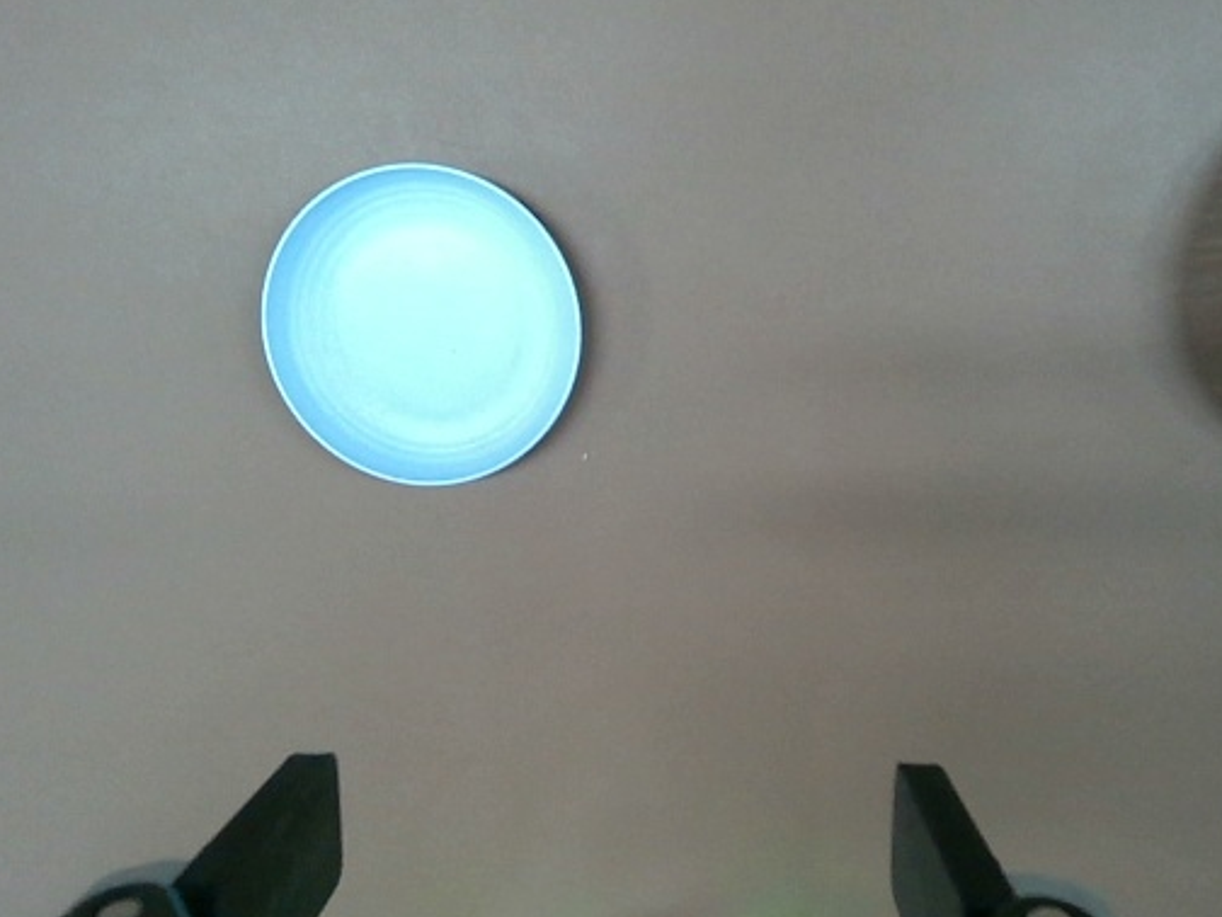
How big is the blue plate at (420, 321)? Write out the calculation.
Physical size ≈ 20.0 cm
Edges: (421, 163), (421, 486)
Size in the image = 486 − 163 = 323 px
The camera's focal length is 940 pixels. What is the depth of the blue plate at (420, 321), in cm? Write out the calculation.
Depth = focal length × physical size / size in the image = 940 × 20.0 / 323 = 58.2 cm
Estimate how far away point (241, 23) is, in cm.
56.3
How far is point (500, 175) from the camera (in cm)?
58.3
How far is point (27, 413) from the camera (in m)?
0.62
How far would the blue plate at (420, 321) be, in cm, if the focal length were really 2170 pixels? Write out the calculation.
Depth = focal length × physical size / size in the image = 2170 × 20.0 / 323 = 134.4 cm
